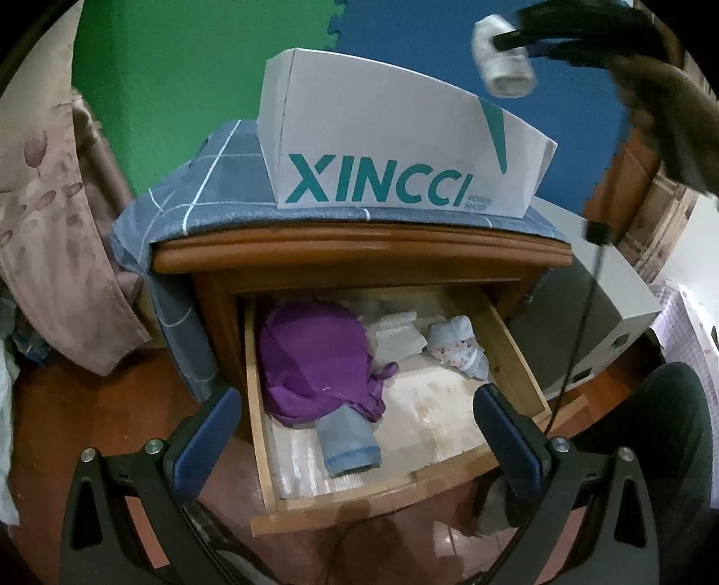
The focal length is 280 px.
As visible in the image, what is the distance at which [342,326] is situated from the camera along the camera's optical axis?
1.022 ft

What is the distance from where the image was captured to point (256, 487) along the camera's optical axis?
43.4cm

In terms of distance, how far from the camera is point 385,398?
347 mm

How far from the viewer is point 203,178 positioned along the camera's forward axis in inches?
7.98

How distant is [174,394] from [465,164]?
68.0 cm

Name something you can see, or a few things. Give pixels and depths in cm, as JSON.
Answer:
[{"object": "open drawer", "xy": [396, 495], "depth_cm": 16.1}]

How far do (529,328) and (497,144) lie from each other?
41.5 cm

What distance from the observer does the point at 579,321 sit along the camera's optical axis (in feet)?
1.207

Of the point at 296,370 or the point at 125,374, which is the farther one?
the point at 125,374

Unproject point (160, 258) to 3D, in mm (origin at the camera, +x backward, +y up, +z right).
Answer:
(-151, 32, -134)

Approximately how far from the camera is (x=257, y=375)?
267 millimetres

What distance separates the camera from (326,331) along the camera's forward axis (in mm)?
303

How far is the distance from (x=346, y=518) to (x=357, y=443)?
0.116 meters

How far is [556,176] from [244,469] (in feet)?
3.725

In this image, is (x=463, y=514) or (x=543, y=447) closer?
(x=543, y=447)

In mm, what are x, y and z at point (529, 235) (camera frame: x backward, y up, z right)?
(-262, 79, 192)

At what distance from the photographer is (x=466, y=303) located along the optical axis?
0.456m

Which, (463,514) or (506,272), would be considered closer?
(506,272)
